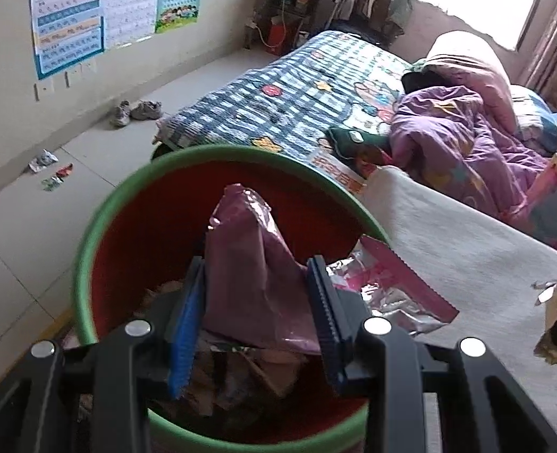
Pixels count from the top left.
> closest to cam between the pink wrapper located at column 255, row 270 and the bin located at column 86, row 270?
the pink wrapper
> Depth comparison between the surface at column 380, row 373 and the surface at column 52, row 105: which is farther?
the surface at column 52, row 105
> How far from the camera would you say the surface at column 222, row 300 is?
0.113 m
> How far is the surface at column 539, row 184 from where the picture was taken?
0.771 m
